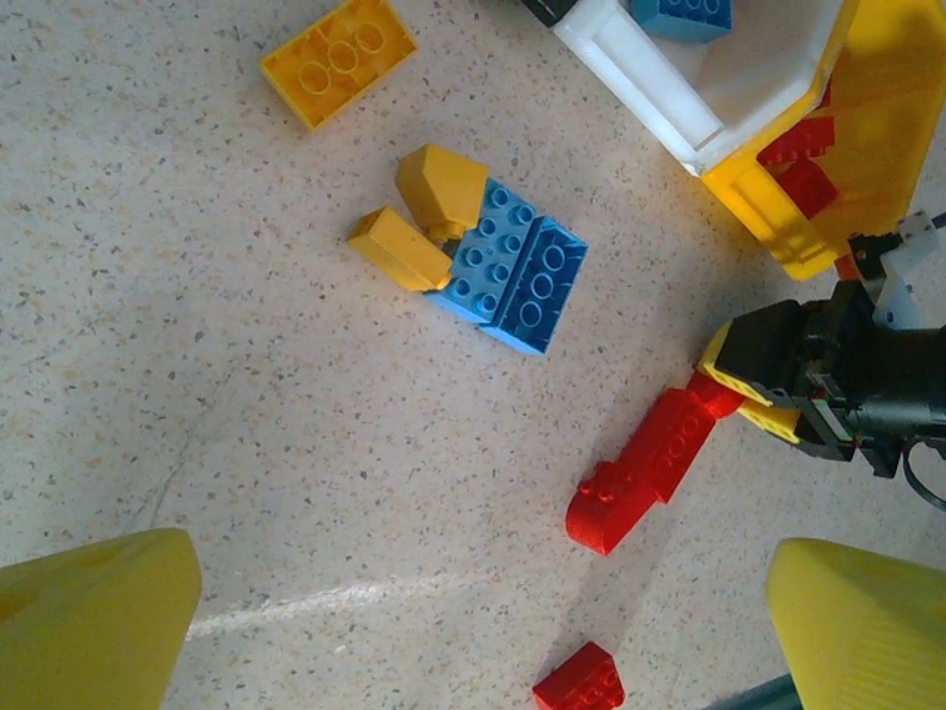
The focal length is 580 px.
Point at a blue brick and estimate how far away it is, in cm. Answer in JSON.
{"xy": [523, 324], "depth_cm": 28.7}
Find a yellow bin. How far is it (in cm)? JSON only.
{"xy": [889, 77], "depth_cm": 39.2}
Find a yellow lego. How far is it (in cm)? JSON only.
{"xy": [333, 62], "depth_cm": 23.5}
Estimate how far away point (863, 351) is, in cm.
29.5
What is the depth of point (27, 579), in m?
0.072
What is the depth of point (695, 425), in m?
0.354
